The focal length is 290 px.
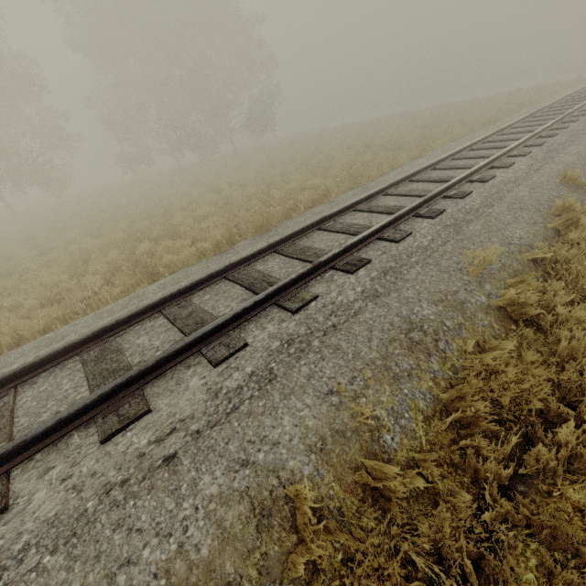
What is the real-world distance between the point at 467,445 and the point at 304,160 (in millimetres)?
16921

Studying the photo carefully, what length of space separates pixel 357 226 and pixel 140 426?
505 cm

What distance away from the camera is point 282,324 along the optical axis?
12.5 ft

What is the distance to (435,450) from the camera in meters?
2.65

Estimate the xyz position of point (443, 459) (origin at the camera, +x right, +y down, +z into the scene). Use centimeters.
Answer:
(134, 148, 261)

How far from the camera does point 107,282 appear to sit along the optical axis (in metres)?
8.09

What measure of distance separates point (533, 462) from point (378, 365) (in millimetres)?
1421

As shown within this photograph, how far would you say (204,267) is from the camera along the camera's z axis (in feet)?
21.2

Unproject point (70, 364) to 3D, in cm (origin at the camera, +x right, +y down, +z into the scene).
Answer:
(-308, 100, 407)

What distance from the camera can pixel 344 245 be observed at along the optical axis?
4949mm

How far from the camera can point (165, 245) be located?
9.14m

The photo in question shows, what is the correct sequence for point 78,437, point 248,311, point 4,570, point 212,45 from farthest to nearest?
point 212,45
point 248,311
point 78,437
point 4,570

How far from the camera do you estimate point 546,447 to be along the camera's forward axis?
2490 millimetres

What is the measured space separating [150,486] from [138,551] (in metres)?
0.46

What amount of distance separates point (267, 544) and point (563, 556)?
204 cm

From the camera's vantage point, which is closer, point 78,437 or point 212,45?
point 78,437

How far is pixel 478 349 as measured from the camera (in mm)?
3402

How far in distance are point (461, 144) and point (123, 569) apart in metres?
15.3

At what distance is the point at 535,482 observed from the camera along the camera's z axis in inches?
94.6

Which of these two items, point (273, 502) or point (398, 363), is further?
point (398, 363)

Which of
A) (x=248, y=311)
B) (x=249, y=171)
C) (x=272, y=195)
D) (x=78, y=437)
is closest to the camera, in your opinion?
(x=78, y=437)

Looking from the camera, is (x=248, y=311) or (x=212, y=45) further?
(x=212, y=45)
